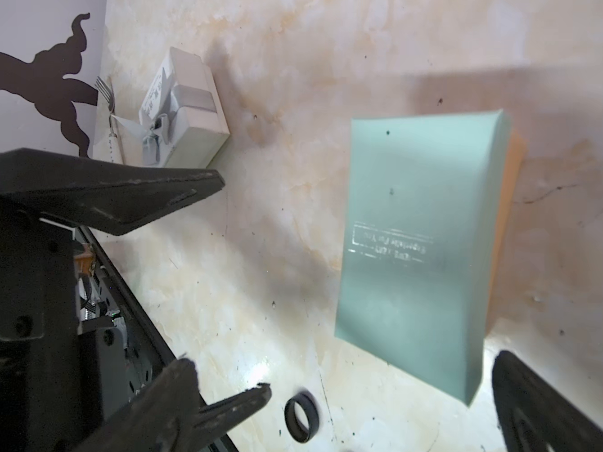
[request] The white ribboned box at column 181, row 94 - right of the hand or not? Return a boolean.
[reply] false
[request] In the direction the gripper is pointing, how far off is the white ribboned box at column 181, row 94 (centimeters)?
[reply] 16.3 cm
